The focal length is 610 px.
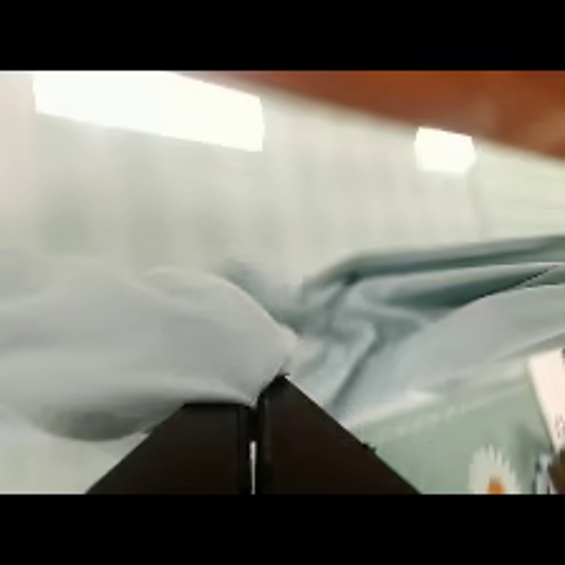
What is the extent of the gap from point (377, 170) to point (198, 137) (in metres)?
0.267

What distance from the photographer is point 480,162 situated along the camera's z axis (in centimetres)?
90.7

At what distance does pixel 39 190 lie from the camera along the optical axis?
0.475 metres

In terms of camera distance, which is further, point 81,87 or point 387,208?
point 387,208

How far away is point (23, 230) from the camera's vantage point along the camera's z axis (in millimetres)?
455

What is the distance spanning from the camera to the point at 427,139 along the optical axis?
0.836 m

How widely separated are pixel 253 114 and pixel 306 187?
100 mm

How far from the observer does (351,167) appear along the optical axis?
2.393 feet

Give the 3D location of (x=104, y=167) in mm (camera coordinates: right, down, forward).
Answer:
(-135, -106, 514)

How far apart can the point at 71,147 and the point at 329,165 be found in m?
0.314

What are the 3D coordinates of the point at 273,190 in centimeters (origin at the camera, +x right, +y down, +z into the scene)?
(1.1, -10.8, 64.2)

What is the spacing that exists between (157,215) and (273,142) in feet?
0.598

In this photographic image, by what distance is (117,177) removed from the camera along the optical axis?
521 millimetres

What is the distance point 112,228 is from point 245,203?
0.159m

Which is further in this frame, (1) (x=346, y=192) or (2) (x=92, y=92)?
(1) (x=346, y=192)

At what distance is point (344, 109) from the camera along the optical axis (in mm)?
741

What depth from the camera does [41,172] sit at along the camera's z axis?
0.477m

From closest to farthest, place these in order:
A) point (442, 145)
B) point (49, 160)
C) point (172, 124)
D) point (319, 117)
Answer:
1. point (49, 160)
2. point (172, 124)
3. point (319, 117)
4. point (442, 145)

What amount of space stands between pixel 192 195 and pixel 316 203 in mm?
165

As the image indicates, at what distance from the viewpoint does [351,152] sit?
2.409 feet

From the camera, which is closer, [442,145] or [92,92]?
[92,92]

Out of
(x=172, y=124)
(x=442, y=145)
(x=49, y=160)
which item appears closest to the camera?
(x=49, y=160)

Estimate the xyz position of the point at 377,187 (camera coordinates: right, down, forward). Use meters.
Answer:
(0.140, -0.129, 0.747)
